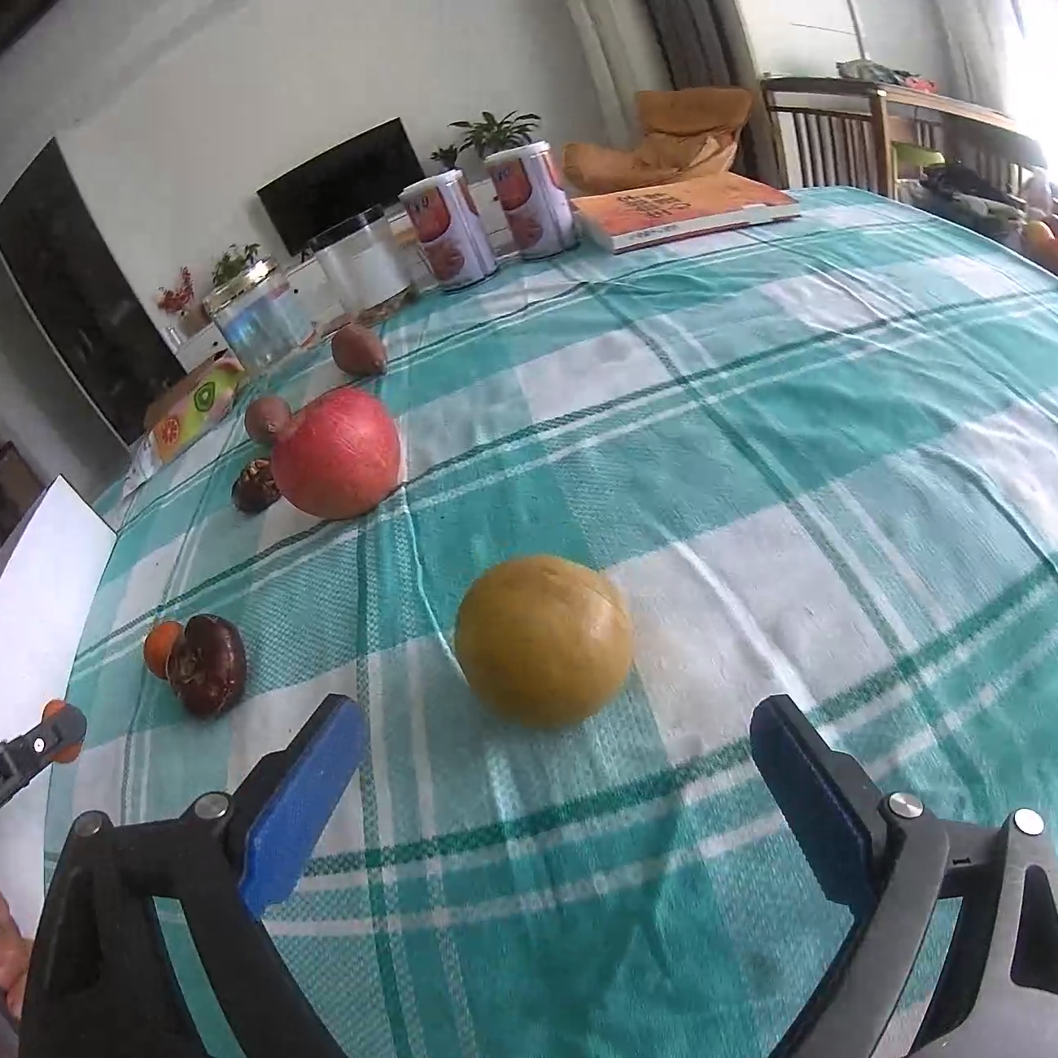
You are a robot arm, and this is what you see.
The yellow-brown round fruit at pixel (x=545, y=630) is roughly 4.7 cm across.
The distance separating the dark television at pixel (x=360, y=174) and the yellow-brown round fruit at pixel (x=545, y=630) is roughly 289.8 cm.
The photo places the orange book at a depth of 38.1 cm.
